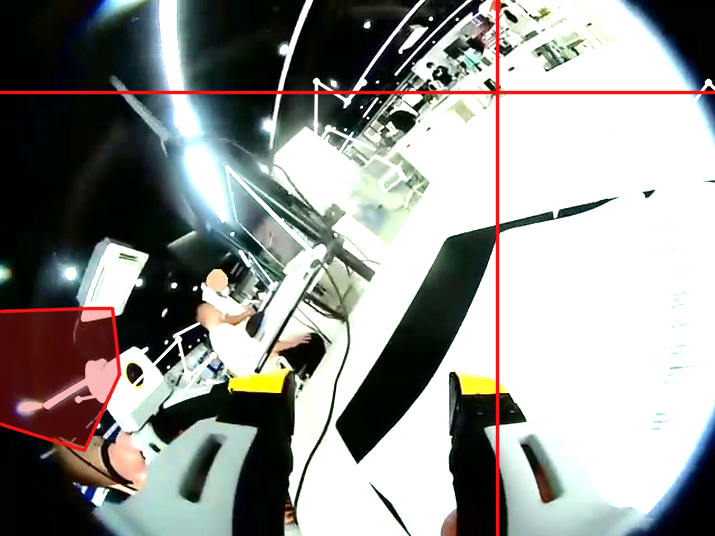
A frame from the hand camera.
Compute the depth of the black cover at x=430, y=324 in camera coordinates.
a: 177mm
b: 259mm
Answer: b
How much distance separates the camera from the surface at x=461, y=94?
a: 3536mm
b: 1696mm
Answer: b
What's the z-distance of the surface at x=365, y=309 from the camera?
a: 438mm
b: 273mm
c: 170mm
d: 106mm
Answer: a
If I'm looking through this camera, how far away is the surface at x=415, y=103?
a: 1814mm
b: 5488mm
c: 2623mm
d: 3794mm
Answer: d
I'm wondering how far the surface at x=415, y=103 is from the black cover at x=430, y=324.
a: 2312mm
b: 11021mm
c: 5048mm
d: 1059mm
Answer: c
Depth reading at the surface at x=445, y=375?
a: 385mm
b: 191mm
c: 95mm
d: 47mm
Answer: b
